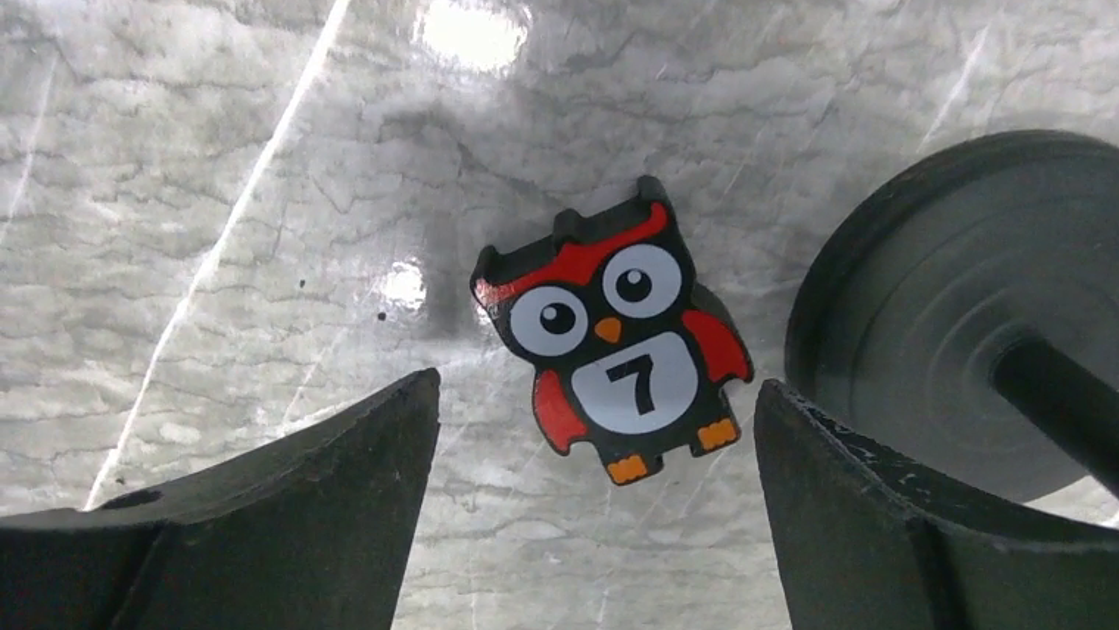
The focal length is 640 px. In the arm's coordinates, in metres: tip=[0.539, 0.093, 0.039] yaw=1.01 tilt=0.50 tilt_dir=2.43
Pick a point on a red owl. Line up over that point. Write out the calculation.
Red owl: pixel (616, 331)
Spot straight below the gripper: (596, 382)
Offset right in the picture ≈ 0.005 m
Offset up in the picture ≈ 0.013 m
Picture right, in the arm's axes = (cos(yaw), sin(yaw)) = (cos(1.01), sin(1.01)) = (0.532, 0.847)
Picture up, in the arm's axes = (-sin(yaw), cos(yaw)) = (-0.847, 0.532)
Move = offset right × picture right + offset up × picture up = 0.005 × (0.532, 0.847) + 0.013 × (-0.847, 0.532) = (-0.008, 0.011) m
Goal = tip + move = (0.539, 0.093) + (-0.008, 0.011) = (0.531, 0.104) m
Length of the move = √((-0.008)² + 0.011²) = 0.014 m
Lined up to begin with (within 0.02 m)? 0.014 < 0.02, so yes
